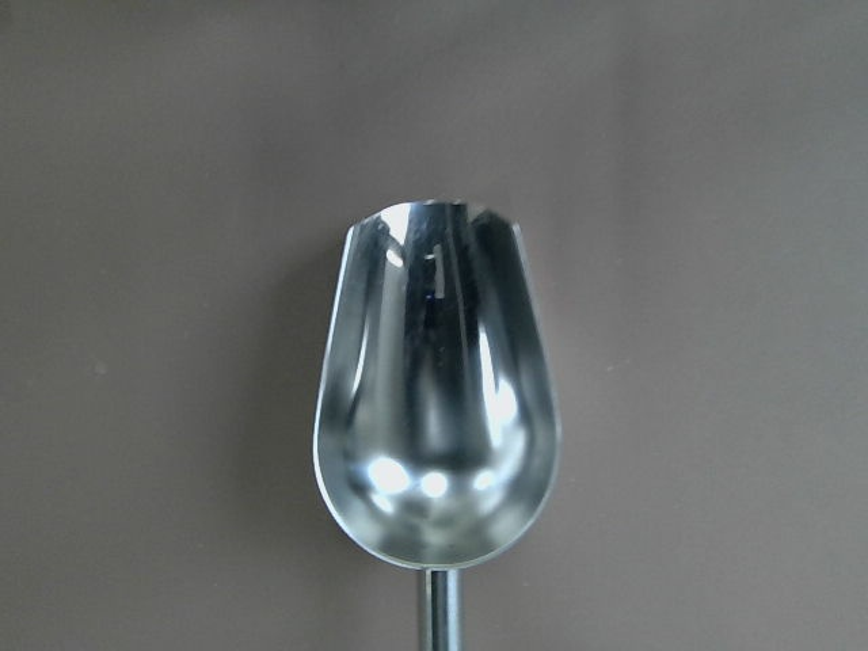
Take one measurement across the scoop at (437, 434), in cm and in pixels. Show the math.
True size: about 16.6 cm
Edges: (420, 570), (466, 204)
Apparent size = sqrt((466 - 420)^2 + (570 - 204)^2) = 369 px
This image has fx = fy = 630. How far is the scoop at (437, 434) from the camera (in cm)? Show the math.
Depth = focal length * true size / apparent size = 630 * 16.6 / 369 = 28.3 cm
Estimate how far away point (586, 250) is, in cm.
30.8
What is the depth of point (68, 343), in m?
0.325
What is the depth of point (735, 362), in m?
0.307
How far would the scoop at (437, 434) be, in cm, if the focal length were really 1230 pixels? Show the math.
Depth = focal length * true size / apparent size = 1230 * 16.6 / 369 = 55.3 cm
